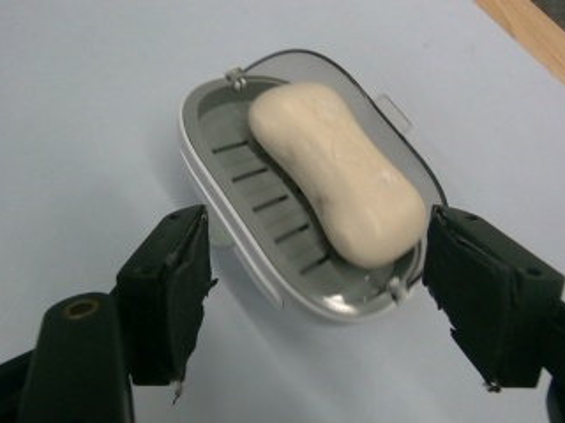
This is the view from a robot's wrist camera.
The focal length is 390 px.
1. need width of the soap bar
Measure in cm. Round it. Answer in JSON.
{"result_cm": 4}
2. Tell me how far into the scene the soap bar sits, measured from the camera. Measure in cm. Round it. Answer in JSON.
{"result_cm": 16}
3. Before I go further, how long is the soap bar, in cm? Round it. Answer in JSON.
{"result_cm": 9}
